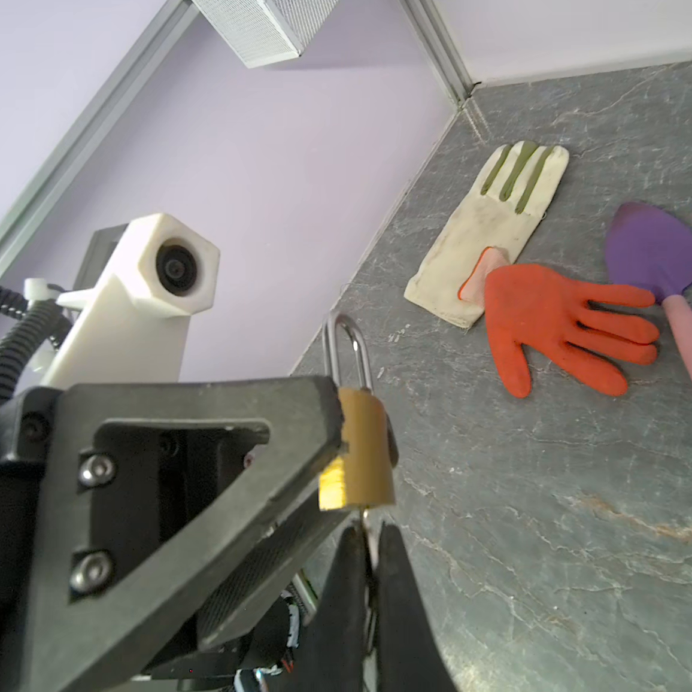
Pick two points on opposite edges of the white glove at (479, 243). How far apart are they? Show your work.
Real span ~ 24.3 cm
Edges: (435, 314), (540, 146)
Span in the image = sqrt((540 - 435)**2 + (314 - 146)**2) = 198 px
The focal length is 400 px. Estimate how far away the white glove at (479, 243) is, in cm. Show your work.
Distance from the camera = focal length * real span / span in the image = 400 * 24.3 / 198 = 49.1 cm
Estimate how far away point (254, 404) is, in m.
0.094
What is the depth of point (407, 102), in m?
0.703
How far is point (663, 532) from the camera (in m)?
0.292
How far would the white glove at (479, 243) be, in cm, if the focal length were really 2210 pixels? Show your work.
Distance from the camera = focal length * real span / span in the image = 2210 * 24.3 / 198 = 271.2 cm
